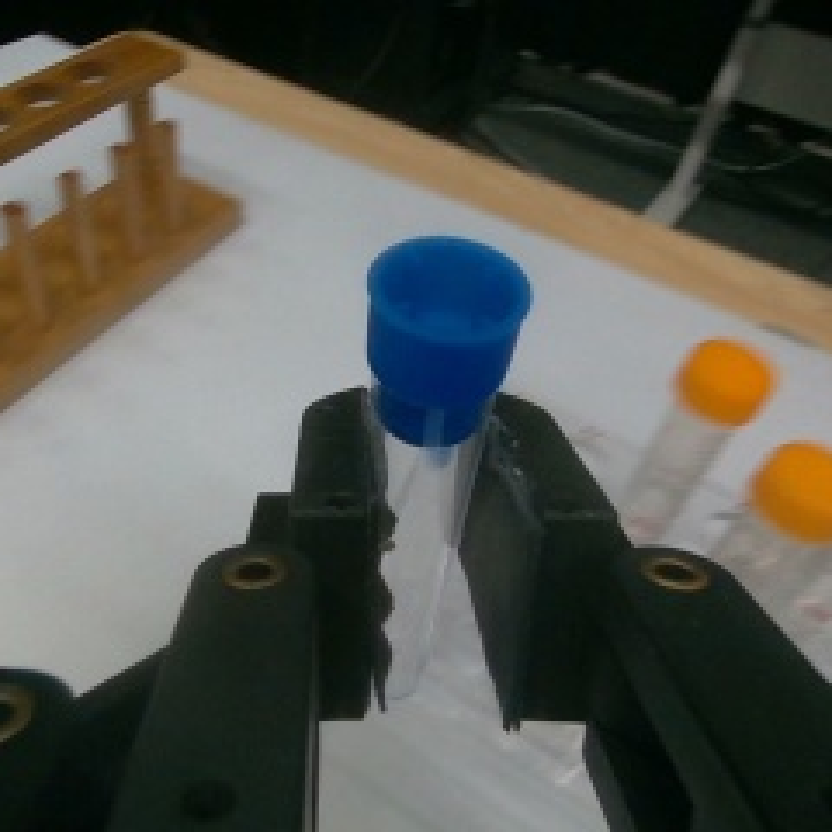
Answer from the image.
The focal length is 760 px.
> Relative to the orange cap at pixel (726,376), how far left/right, up/down and forward/back is the blue-capped tube at pixel (445,286), using the camera's directions? Answer in cm. A rough figure will do.
left 8cm / up 0cm / back 10cm
> Suppose the fingers open to 3cm. Is the orange cap at pixel (726,376) too wide to slip between them? (yes/no)
no
